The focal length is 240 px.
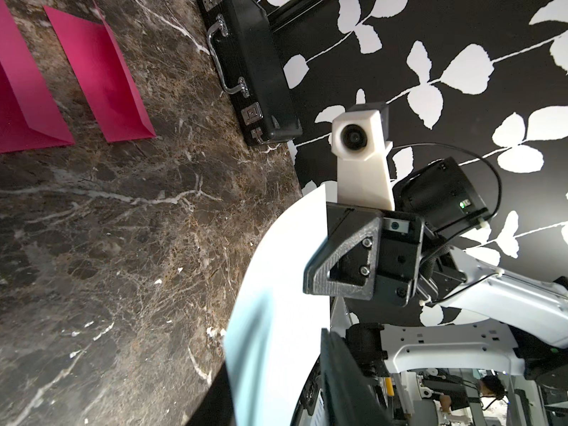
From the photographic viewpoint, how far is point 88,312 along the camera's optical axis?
19.4 centimetres

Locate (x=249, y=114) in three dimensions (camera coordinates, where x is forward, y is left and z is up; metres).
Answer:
(0.441, 0.063, 0.173)

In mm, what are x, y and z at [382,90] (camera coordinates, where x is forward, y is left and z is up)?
(627, -265, 309)

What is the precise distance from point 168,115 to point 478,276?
41.2cm

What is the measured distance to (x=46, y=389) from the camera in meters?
0.165

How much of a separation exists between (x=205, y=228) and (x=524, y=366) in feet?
1.519

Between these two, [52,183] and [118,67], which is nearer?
[52,183]

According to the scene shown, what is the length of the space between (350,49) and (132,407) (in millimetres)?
774

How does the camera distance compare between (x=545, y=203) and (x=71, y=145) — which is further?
(x=545, y=203)

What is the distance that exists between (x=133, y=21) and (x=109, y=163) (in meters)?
0.190

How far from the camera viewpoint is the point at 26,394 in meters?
0.157

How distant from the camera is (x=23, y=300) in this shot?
0.164m

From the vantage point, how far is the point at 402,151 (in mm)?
643

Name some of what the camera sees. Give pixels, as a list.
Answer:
- paper (287,276)

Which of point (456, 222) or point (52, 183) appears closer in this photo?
point (52, 183)

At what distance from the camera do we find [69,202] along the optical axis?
0.198 metres

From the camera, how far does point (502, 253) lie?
0.607 metres

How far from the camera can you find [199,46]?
405 millimetres
